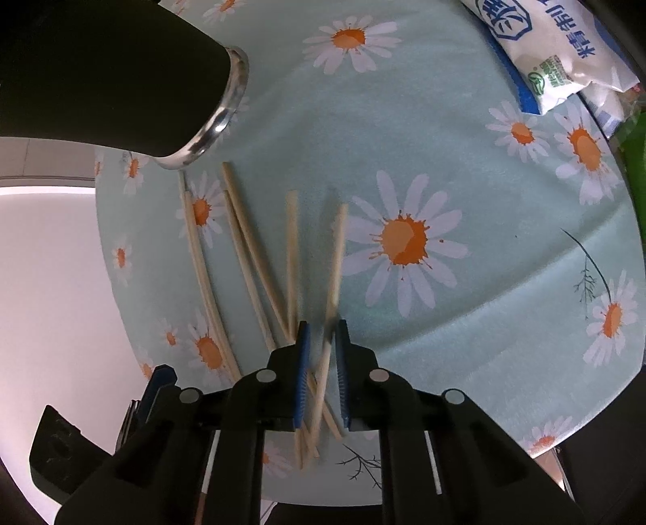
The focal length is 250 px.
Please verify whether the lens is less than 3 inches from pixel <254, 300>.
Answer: No
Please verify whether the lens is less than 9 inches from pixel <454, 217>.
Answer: Yes
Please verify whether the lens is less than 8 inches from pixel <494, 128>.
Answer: Yes
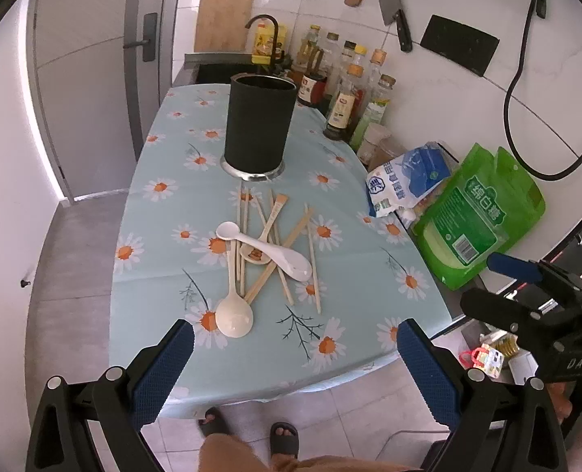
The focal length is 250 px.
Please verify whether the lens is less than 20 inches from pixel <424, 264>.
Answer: Yes
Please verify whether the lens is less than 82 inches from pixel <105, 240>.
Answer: Yes
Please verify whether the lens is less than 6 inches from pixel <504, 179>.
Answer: No
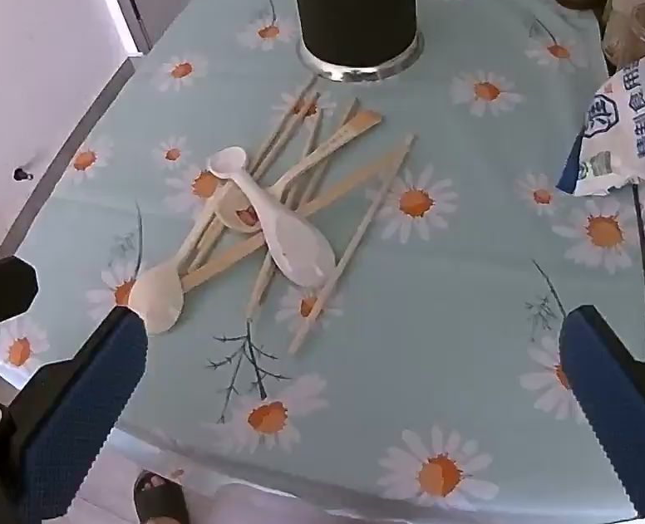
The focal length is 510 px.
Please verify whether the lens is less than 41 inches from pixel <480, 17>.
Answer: Yes
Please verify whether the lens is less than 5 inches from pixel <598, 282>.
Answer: No
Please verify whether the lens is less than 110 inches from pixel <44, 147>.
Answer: Yes
